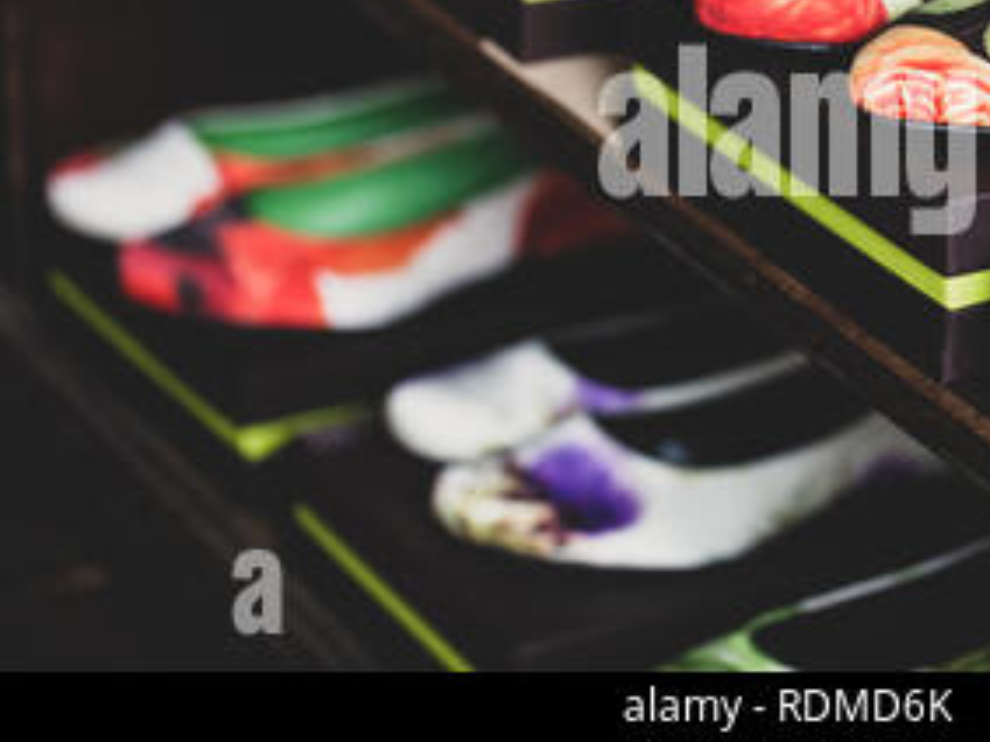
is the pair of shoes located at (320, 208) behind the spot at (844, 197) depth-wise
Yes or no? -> Yes
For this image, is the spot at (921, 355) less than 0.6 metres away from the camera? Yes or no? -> No
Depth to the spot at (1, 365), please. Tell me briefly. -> Roughly 1.76 metres.
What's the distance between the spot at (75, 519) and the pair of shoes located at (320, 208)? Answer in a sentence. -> My estimate is 0.19 metres.
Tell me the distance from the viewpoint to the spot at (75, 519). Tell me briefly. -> 1.67 metres from the camera.
